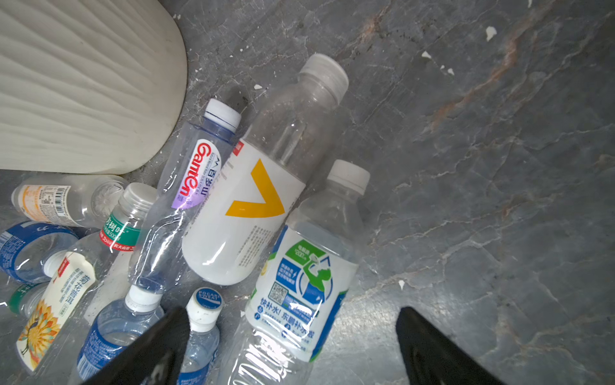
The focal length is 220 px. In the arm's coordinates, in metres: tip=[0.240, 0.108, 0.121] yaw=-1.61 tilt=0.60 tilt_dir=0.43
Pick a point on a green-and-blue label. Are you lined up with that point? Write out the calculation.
Green-and-blue label: pixel (299, 283)
Going straight down, the gripper lands at: (314, 279)
Gap right in the image: about -0.010 m
Gap up in the image: about -0.003 m
Image right, in the arm's axes = (cos(yaw), sin(yaw)) = (cos(-1.61), sin(-1.61)) = (-0.039, -0.999)
Image up, in the arm's axes = (-sin(yaw), cos(yaw)) = (0.999, -0.039)
Move = gap right * image right + gap up * image up = -0.010 * (-0.039, -0.999) + (-0.003) * (0.999, -0.039) = (-0.003, 0.010) m
New position = tip + move = (0.240, 0.108) + (-0.003, 0.010) = (0.237, 0.118) m
Length of the move = sqrt((-0.003)^2 + 0.010^2) = 0.010 m
Lined up (within 0.02 m)? 0.010 < 0.02, so yes
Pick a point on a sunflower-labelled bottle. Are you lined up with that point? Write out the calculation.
Sunflower-labelled bottle: pixel (50, 310)
Going straight down, the gripper lands at: (314, 279)
Gap right in the image: about -0.266 m
Gap up in the image: about -0.049 m
Image right, in the arm's axes = (cos(yaw), sin(yaw)) = (cos(-1.61), sin(-1.61)) = (-0.039, -0.999)
Image up, in the arm's axes = (-sin(yaw), cos(yaw)) = (0.999, -0.039)
Move = gap right * image right + gap up * image up = -0.266 * (-0.039, -0.999) + (-0.049) * (0.999, -0.039) = (-0.039, 0.268) m
New position = tip + move = (0.240, 0.108) + (-0.039, 0.268) = (0.201, 0.376) m
Length of the move = sqrt((-0.039)^2 + 0.268^2) = 0.271 m
Lined up (within 0.02 m)? 0.271 >= 0.02, so no
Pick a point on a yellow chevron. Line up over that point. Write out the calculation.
Yellow chevron: pixel (239, 212)
Going straight down, the gripper lands at: (314, 279)
Gap right in the image: about -0.054 m
Gap up in the image: about 0.041 m
Image right, in the arm's axes = (cos(yaw), sin(yaw)) = (cos(-1.61), sin(-1.61)) = (-0.039, -0.999)
Image up, in the arm's axes = (-sin(yaw), cos(yaw)) = (0.999, -0.039)
Move = gap right * image right + gap up * image up = -0.054 * (-0.039, -0.999) + 0.041 * (0.999, -0.039) = (0.043, 0.052) m
New position = tip + move = (0.240, 0.108) + (0.043, 0.052) = (0.283, 0.160) m
Length of the move = sqrt(0.043^2 + 0.052^2) = 0.067 m
Lined up before the move (within 0.02 m)? 0.067 >= 0.02, so no
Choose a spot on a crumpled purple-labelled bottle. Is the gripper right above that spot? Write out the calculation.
Crumpled purple-labelled bottle: pixel (193, 173)
Going straight down, the gripper lands at: (314, 279)
Gap right in the image: about -0.109 m
Gap up in the image: about 0.073 m
Image right, in the arm's axes = (cos(yaw), sin(yaw)) = (cos(-1.61), sin(-1.61)) = (-0.039, -0.999)
Image up, in the arm's axes = (-sin(yaw), cos(yaw)) = (0.999, -0.039)
Move = gap right * image right + gap up * image up = -0.109 * (-0.039, -0.999) + 0.073 * (0.999, -0.039) = (0.077, 0.106) m
New position = tip + move = (0.240, 0.108) + (0.077, 0.106) = (0.317, 0.214) m
Length of the move = sqrt(0.077^2 + 0.106^2) = 0.131 m
Lined up (within 0.02 m)? 0.131 >= 0.02, so no
